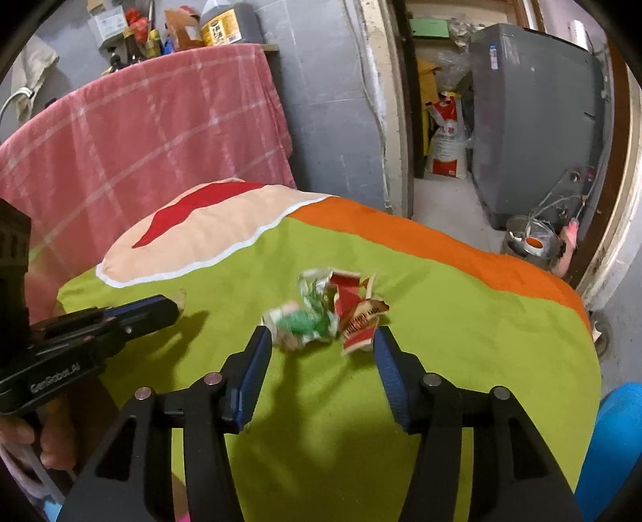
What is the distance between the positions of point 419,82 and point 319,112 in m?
0.88

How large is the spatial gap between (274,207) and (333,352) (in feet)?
0.53

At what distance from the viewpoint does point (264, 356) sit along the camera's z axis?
10.2cm

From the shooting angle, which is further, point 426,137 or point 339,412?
point 426,137

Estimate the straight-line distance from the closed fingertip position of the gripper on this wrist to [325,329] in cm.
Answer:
0.7

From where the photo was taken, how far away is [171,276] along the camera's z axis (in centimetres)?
19.1

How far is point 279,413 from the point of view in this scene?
11.9cm

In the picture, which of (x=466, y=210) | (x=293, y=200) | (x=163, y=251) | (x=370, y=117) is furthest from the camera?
(x=466, y=210)

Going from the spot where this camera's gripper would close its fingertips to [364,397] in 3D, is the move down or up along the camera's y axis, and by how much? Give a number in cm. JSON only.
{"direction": "down", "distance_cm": 3.4}

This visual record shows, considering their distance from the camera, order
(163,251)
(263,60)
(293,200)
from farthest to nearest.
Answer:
(263,60), (293,200), (163,251)

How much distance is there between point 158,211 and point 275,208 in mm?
143

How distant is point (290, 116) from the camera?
1.709 ft

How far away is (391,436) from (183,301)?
0.15 m

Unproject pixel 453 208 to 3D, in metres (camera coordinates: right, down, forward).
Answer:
(0.632, -0.279, 1.010)

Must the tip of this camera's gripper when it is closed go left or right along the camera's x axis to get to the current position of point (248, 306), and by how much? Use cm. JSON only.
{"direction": "left", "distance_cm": 5.2}

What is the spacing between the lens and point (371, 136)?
49.4 centimetres

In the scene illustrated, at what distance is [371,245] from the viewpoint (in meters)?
0.19

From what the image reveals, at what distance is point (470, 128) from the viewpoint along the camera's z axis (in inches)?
39.30

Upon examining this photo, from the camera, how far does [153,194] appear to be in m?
0.27

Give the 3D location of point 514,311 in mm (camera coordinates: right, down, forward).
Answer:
(142, 32, 135)

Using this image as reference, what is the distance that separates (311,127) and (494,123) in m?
0.72

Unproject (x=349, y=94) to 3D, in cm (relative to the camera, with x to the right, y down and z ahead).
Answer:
(6.8, -37.6, 43.8)

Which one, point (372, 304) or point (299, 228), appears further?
point (299, 228)

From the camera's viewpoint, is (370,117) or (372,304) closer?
(372,304)

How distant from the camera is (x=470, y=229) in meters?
0.89

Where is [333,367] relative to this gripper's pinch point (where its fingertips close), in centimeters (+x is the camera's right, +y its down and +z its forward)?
(0.8, 2.1, 0.6)

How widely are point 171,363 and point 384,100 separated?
56.3cm
